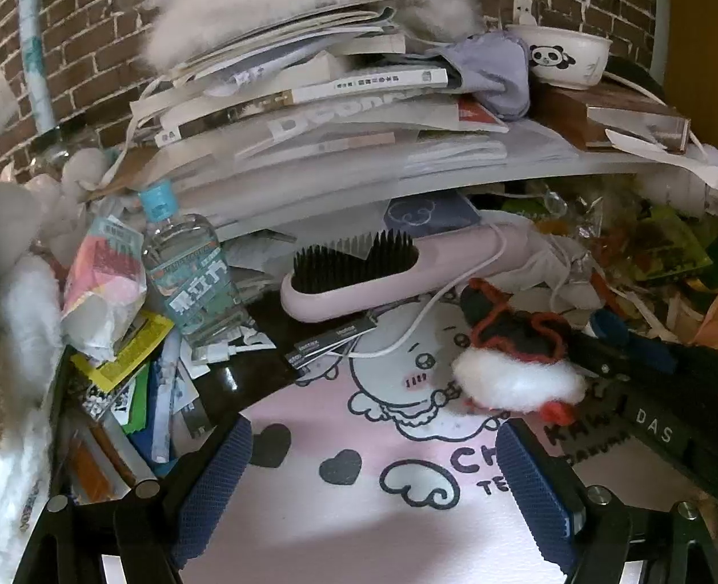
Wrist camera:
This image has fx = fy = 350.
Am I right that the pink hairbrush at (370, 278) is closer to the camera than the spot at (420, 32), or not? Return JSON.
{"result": true}
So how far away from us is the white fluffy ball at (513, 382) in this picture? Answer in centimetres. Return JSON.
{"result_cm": 15.2}
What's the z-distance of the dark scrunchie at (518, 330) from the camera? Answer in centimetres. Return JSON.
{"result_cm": 16.2}
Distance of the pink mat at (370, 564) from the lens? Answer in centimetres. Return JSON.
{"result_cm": 12.4}
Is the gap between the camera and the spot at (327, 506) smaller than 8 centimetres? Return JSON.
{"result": false}
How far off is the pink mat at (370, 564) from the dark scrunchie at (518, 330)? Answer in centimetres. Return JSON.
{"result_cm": 13.5}
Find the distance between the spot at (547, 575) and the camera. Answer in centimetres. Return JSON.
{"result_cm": 10.7}
